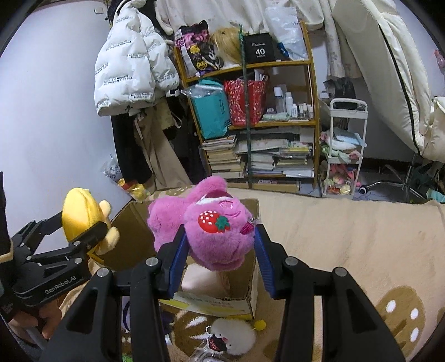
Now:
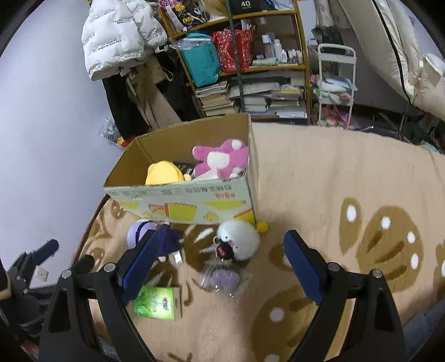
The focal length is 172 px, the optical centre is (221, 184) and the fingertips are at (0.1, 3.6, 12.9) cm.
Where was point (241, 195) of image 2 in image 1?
[240, 308]
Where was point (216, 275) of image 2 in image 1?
out of view
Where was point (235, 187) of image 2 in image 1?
[234, 304]
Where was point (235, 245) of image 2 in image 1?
[228, 342]
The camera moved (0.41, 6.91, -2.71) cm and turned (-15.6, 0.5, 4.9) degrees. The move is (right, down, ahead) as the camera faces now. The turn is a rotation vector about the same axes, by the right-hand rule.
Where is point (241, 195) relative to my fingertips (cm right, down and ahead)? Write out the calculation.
In image 1: (240, 308)
Lens distortion: too large to triangulate
Depth ≈ 20.1 cm
Right of the camera = (x - centre x) × depth / focal length = (241 - 221) × 20.1 / 172 = 2.3 cm
Down from the camera = (y - centre y) × depth / focal length = (195 - 184) × 20.1 / 172 = 1.3 cm
From the fingertips = (right, down, depth) - fingertips = (2.3, 1.3, 20.1) - (0.1, 3.6, 12.9) = (2.2, -2.3, 7.2) cm
Would closing now pinch that exact spot? no
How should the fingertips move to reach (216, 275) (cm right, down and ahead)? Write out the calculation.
In image 1: out of view, so can't triangulate
Depth ≈ 22.0 cm
Right of the camera ≈ -0.7 cm
Down from the camera ≈ 12.9 cm
From the fingertips = (right, down, depth) - fingertips = (-0.7, 12.9, 22.0) - (0.1, 3.6, 12.9) = (-0.8, 9.3, 9.1) cm
Would closing now pinch that exact spot? no
